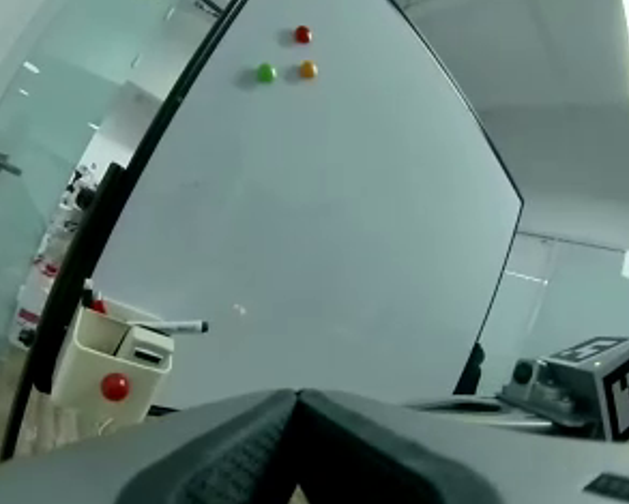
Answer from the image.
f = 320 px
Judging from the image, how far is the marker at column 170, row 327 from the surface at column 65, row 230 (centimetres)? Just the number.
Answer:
278.3
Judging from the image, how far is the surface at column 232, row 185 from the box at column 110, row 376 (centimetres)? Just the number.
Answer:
29.7
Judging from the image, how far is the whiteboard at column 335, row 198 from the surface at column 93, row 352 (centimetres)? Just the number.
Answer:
44.1
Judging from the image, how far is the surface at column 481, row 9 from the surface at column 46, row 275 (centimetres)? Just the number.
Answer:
372.1
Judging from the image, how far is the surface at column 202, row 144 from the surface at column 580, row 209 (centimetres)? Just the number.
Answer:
361.9
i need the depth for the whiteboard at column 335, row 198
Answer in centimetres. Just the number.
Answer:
57.3
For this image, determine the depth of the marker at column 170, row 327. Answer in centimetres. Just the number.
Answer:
39.0
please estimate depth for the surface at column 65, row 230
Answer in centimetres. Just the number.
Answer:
234.7
